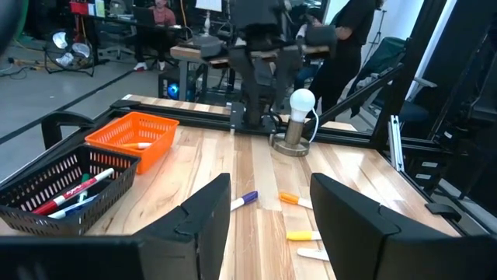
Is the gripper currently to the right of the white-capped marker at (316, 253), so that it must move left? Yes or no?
no
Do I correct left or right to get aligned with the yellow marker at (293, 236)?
I'm going with right.
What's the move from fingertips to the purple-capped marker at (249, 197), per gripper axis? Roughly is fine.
1 centimeter to the left, 18 centimeters down and 27 centimeters forward in the hand's frame.
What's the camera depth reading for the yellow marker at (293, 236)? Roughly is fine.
Roughly 37 centimeters from the viewpoint.
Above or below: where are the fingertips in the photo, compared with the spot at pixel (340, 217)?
In the photo, the fingertips are above the spot at pixel (340, 217).
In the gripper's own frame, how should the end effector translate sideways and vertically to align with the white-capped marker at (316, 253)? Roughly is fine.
In the gripper's frame, pointing the fingers straight at the white-capped marker at (316, 253) calls for a shift of 8 centimeters right and 21 centimeters down.
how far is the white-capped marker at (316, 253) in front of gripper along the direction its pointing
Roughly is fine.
Roughly 18 centimeters.
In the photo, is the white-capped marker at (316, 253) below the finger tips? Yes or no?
Yes.
